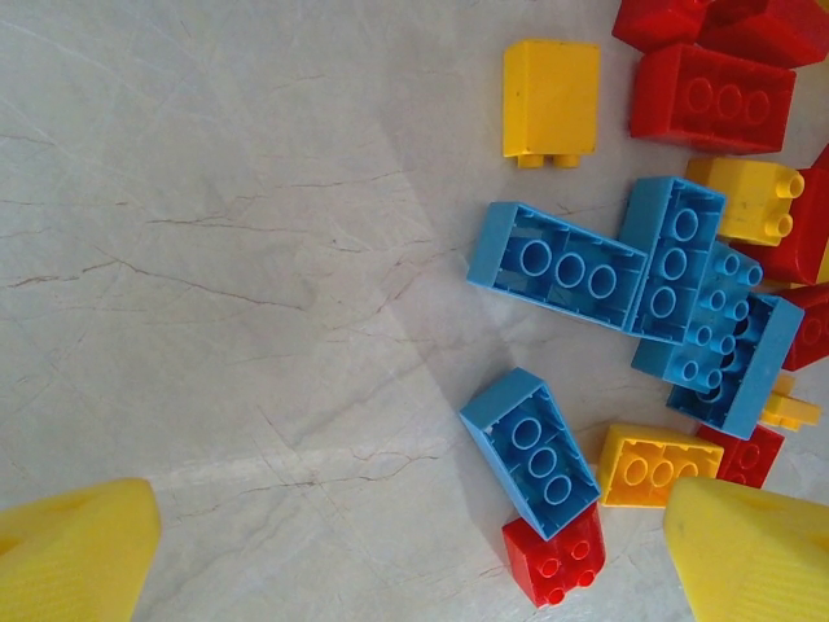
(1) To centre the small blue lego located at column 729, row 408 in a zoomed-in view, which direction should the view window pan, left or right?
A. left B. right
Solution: B
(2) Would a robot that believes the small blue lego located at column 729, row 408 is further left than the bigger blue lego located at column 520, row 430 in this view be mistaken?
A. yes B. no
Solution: A
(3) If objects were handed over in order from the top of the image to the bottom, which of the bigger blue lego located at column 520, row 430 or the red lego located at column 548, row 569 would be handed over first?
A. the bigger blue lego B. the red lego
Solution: A
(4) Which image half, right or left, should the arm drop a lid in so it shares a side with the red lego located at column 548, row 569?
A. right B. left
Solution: A
